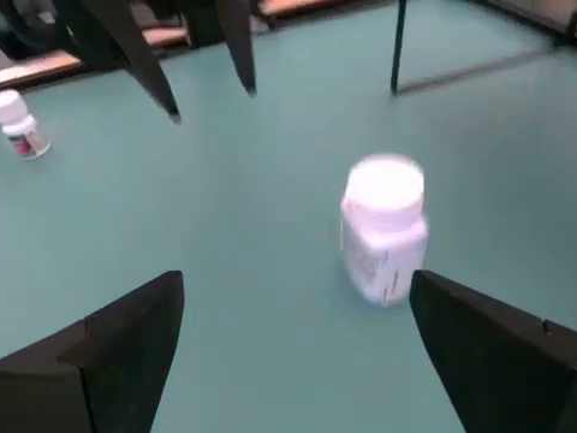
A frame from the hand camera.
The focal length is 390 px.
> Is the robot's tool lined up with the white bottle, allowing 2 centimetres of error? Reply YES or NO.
NO
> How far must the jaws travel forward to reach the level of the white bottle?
roughly 8.8 centimetres
